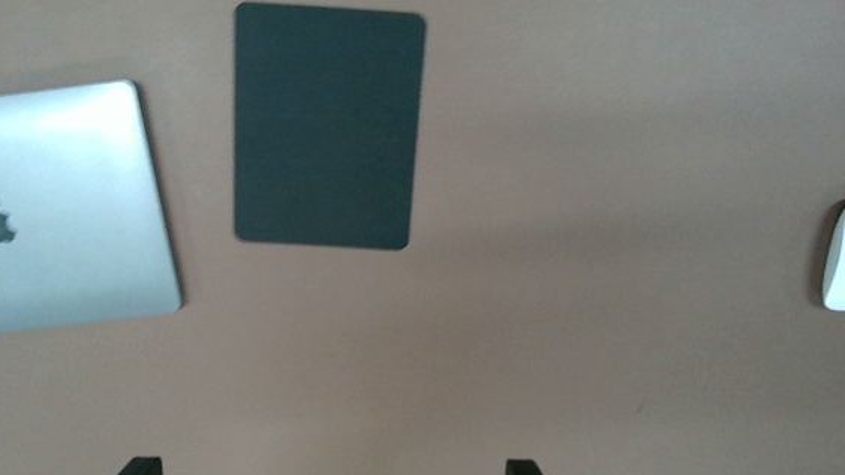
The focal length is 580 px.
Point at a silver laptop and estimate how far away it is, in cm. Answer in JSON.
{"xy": [24, 212], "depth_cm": 52.5}
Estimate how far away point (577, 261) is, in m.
0.560
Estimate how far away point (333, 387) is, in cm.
59.2
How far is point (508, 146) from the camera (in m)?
0.527
